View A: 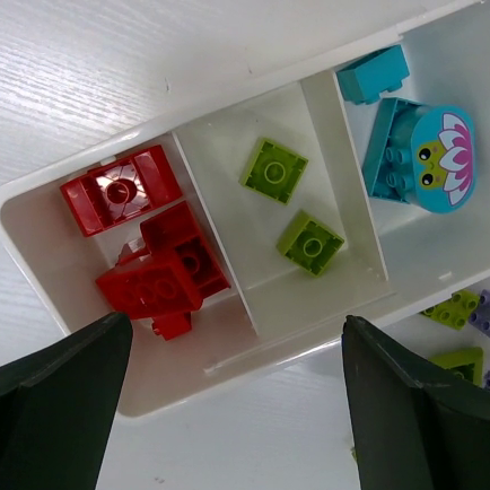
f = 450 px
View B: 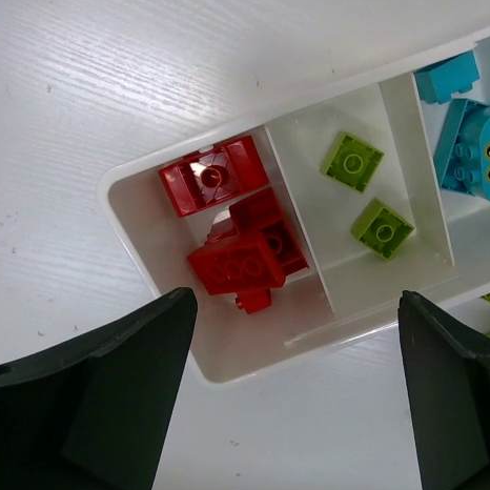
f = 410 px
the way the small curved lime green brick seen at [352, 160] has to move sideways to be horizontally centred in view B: left.
